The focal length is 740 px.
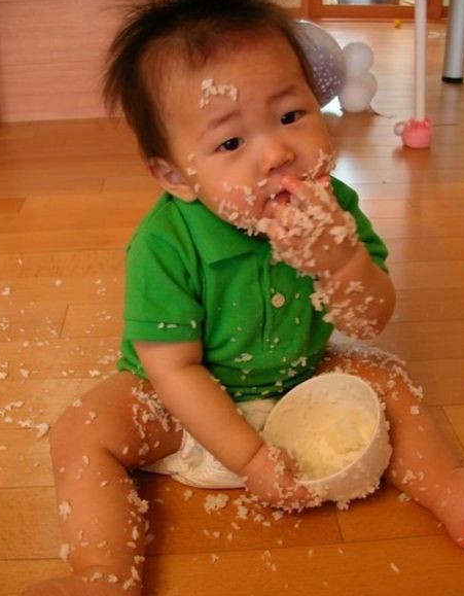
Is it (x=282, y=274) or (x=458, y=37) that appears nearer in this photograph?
(x=282, y=274)

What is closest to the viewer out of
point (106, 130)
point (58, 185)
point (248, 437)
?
point (248, 437)

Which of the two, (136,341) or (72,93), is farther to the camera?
(72,93)

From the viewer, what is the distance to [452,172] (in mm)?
1575

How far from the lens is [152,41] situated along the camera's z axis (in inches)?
25.5

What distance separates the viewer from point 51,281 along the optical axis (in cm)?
113

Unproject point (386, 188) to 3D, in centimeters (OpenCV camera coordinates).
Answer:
(31, -22, 149)

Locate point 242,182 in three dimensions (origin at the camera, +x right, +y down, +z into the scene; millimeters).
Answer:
(9, -98, 629)

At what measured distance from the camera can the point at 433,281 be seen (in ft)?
3.64

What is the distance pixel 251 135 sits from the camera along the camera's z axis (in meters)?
0.62

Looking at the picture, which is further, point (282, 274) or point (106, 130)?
point (106, 130)

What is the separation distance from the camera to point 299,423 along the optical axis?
751 mm

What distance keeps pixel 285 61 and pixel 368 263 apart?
0.63 feet

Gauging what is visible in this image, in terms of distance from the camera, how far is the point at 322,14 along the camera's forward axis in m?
3.95

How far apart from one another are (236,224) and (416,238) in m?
0.67

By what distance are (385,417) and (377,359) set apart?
9 centimetres

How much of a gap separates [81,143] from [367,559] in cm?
144

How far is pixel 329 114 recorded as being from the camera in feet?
6.67

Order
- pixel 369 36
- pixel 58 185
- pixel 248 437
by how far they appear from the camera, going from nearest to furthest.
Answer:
pixel 248 437 < pixel 58 185 < pixel 369 36

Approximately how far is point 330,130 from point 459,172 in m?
0.43

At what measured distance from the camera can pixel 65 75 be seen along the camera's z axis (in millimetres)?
2061

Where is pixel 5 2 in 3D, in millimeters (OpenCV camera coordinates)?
(-610, -796, 1982)

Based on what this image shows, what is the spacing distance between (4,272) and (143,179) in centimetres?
49
